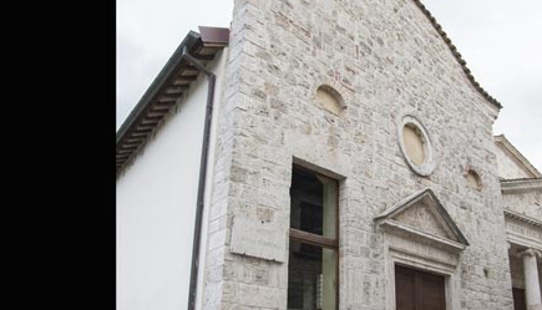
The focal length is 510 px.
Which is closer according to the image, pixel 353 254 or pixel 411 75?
pixel 353 254

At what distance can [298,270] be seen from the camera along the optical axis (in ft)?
21.7

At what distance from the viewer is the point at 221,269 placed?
529cm

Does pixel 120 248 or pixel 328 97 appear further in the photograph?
pixel 120 248

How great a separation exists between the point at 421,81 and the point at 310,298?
472cm

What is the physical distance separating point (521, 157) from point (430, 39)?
7.10 meters

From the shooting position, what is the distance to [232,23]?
6.73m

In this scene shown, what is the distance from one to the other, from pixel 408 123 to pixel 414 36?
6.30ft

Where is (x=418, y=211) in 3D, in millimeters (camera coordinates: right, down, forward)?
(2289, 865, 7662)

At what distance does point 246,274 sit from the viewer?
5.40 m

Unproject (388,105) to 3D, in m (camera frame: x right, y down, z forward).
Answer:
(1.88, -0.81, 8.08)

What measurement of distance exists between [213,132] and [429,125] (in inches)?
170

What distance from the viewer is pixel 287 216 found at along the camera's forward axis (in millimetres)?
5959

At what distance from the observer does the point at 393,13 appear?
9.08 meters

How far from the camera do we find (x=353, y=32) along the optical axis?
26.1 feet

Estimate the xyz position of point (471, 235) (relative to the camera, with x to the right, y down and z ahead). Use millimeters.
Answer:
(3658, 1463, 8787)

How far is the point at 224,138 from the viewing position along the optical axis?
597 centimetres

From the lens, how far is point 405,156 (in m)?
7.92

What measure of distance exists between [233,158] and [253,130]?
49cm

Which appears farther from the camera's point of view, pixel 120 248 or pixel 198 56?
pixel 120 248

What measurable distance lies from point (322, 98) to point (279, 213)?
1981 millimetres

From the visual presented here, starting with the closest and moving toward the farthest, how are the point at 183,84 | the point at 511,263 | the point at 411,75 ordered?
the point at 183,84 → the point at 411,75 → the point at 511,263

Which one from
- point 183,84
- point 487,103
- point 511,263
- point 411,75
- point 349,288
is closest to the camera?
point 349,288
